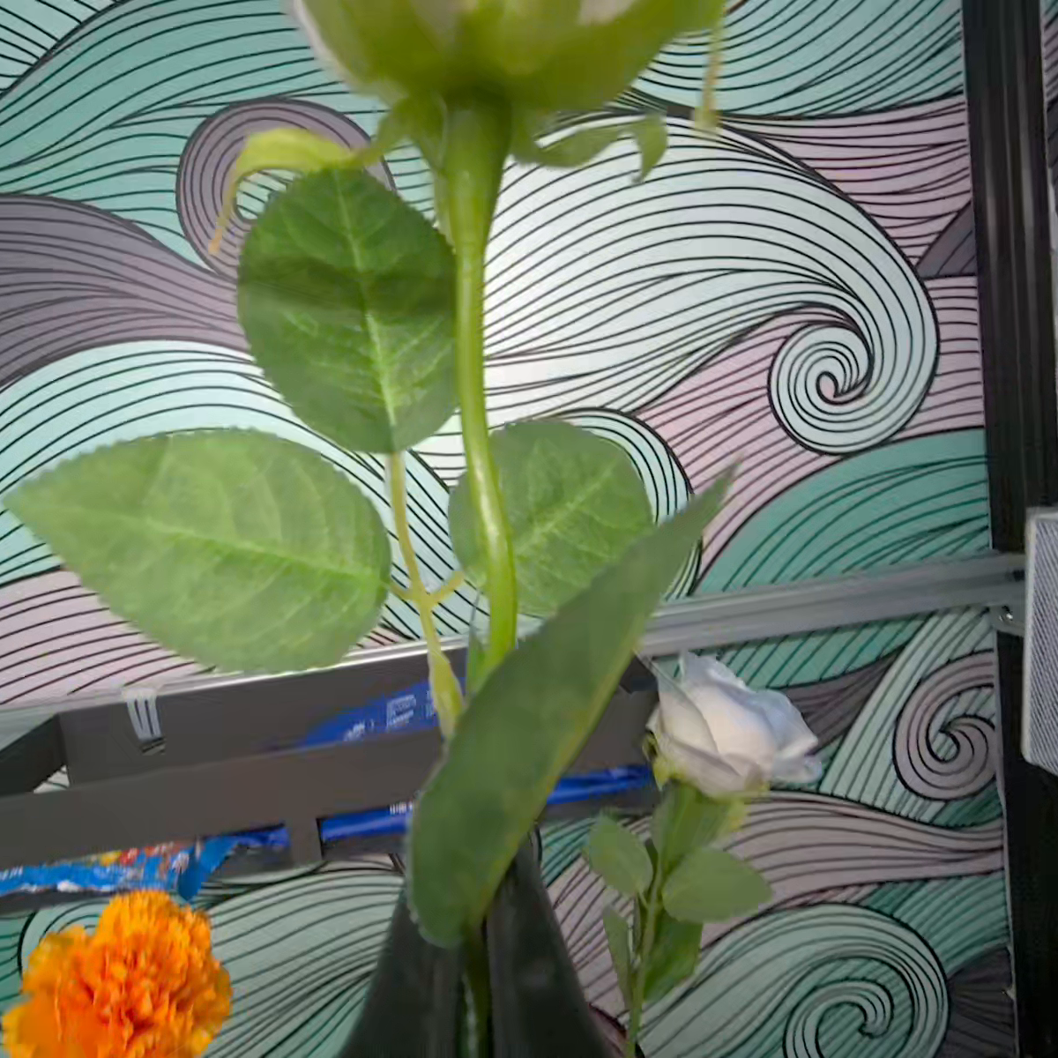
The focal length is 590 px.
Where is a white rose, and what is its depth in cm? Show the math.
Pixel: (733, 736)
Endpoints: (703, 792), (753, 689)
Size in pixels = √((753 - 703)² + (792 - 689)²) = 114 px
Actual size ≈ 4.9 cm
Distance = focal length × actual size / size in pixels = 590 × 4.9 / 114 = 25.4 cm
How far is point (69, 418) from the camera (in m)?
0.449
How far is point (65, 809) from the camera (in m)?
0.308
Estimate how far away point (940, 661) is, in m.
0.485
